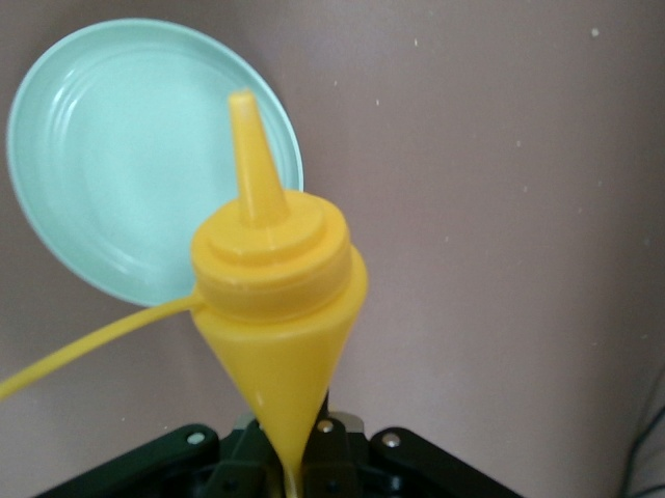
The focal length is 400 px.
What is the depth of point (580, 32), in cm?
28.1
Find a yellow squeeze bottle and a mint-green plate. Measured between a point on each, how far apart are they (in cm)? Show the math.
Yellow squeeze bottle: at (281, 272), depth ≈ 15.6 cm
Mint-green plate: at (121, 145), depth ≈ 29.0 cm
Difference in the image plane ≈ 15.9 cm
Depth difference = 29.0 − 15.6 = 13.4 cm
Straight-line distance = √(difference in the image plane² + depth difference²) = √(15.9² + 13.4²) = 20.8 cm
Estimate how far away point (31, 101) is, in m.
0.263
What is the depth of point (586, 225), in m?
0.334
